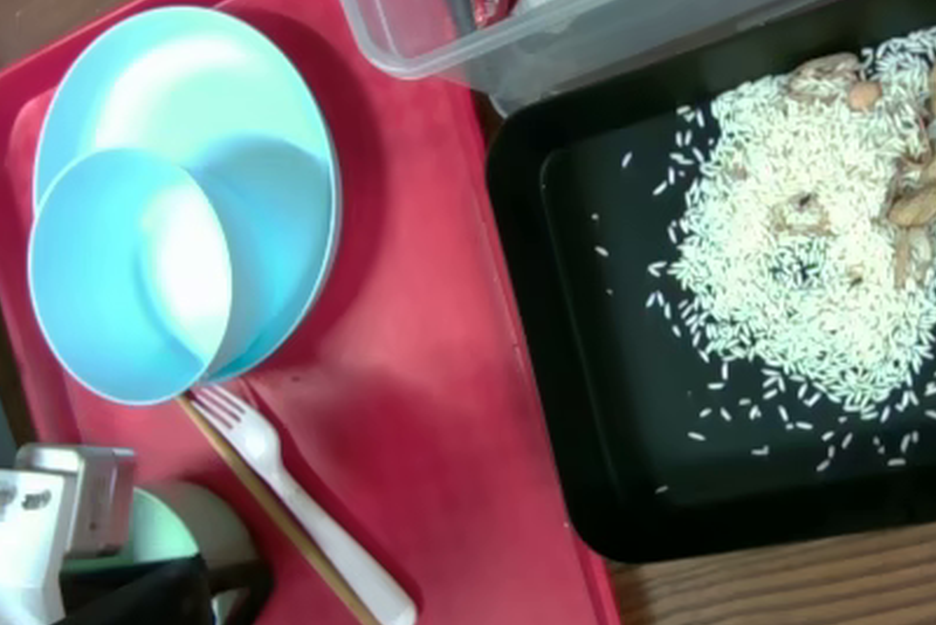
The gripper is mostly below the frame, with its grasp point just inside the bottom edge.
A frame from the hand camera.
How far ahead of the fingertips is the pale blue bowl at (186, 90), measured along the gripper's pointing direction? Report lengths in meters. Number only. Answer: 0.320
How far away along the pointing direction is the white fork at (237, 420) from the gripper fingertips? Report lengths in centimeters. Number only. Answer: 25.8
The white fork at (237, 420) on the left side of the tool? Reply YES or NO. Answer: YES.
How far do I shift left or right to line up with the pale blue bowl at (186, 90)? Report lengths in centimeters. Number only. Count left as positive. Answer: +19.8
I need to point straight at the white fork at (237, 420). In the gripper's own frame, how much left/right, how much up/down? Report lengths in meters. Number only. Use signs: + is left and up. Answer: +0.175, -0.134
